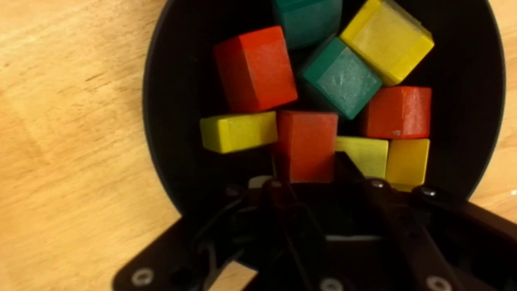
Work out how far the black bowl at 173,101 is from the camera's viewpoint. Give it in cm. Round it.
15 centimetres.
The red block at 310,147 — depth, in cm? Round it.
15 centimetres.
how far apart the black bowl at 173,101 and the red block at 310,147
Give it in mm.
74 millimetres.
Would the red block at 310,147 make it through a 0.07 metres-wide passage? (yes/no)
Yes.
